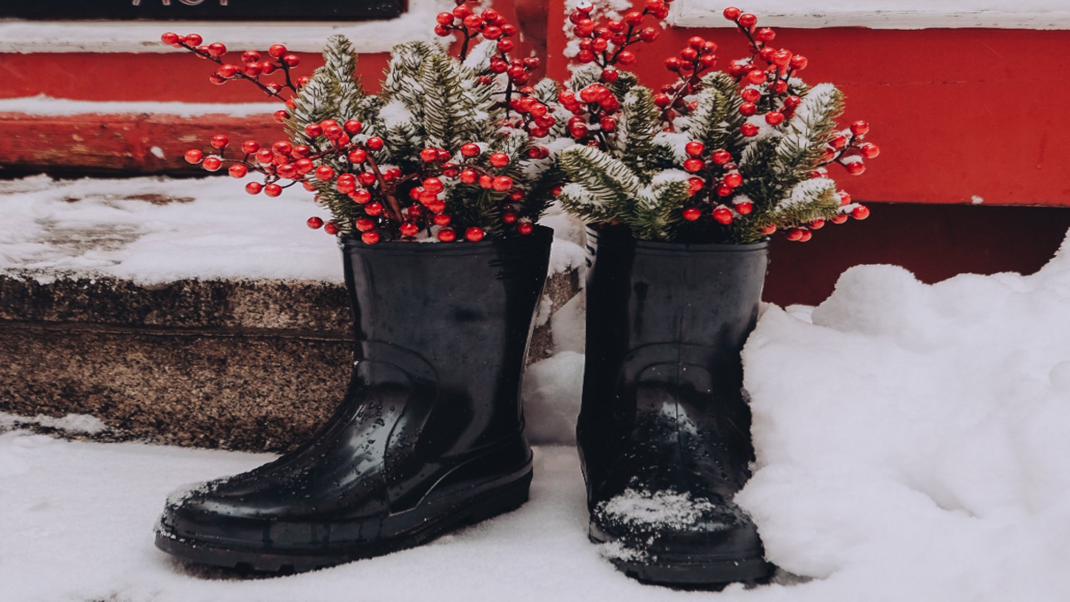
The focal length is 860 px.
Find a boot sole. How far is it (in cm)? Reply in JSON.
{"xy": [359, 549], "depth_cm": 59.8}
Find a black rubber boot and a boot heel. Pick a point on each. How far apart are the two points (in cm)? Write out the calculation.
Black rubber boot: at (394, 417), depth ≈ 63.0 cm
Boot heel: at (500, 501), depth ≈ 66.9 cm
Difference in the image plane ≈ 10.4 cm
Depth difference = 66.9 − 63.0 = 3.9 cm
Straight-line distance = √(difference in the image plane² + depth difference²) = √(10.4² + 3.9²) = 11.1 cm
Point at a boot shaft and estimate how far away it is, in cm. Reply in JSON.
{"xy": [667, 363], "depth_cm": 65.8}
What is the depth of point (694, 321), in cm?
65.2
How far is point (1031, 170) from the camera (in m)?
0.887
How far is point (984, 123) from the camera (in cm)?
88.2
